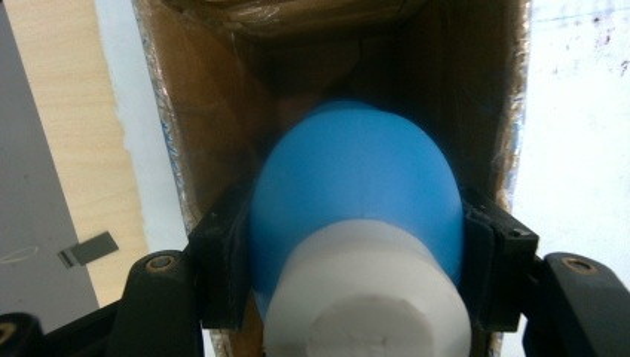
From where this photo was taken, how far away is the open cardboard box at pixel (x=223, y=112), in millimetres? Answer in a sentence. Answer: The camera is separated from the open cardboard box at pixel (x=223, y=112) by 134 millimeters.
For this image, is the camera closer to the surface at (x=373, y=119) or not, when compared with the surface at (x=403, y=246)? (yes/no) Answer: No
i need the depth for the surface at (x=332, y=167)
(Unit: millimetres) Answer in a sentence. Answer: The surface at (x=332, y=167) lies at roughly 80 millimeters from the camera.
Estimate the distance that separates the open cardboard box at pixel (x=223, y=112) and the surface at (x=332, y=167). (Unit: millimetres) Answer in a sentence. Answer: As the crow flies, the open cardboard box at pixel (x=223, y=112) to the surface at (x=332, y=167) is 73 millimeters.
